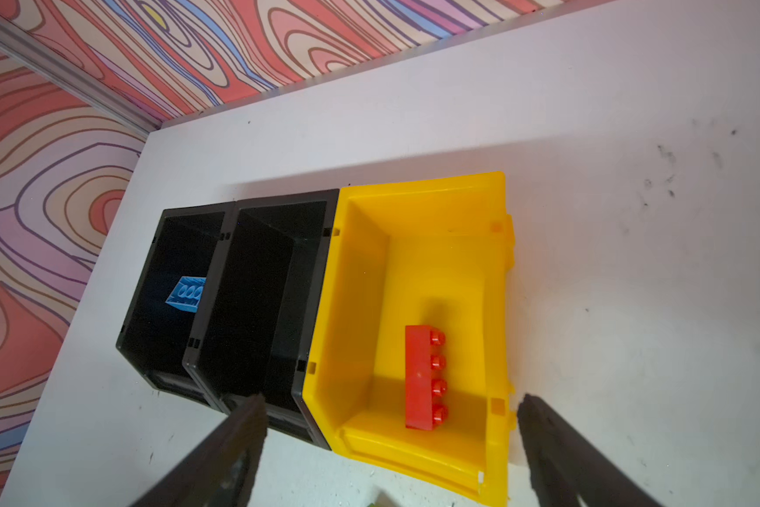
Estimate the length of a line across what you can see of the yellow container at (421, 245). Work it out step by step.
Actual size ≈ 11.9 cm
Opposite edges: (312, 341), (505, 340)
Apparent size = √((505 - 312)² + (341 - 340)²) = 193 px
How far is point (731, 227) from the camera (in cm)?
18.8
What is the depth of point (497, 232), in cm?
17.0
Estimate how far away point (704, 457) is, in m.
0.163
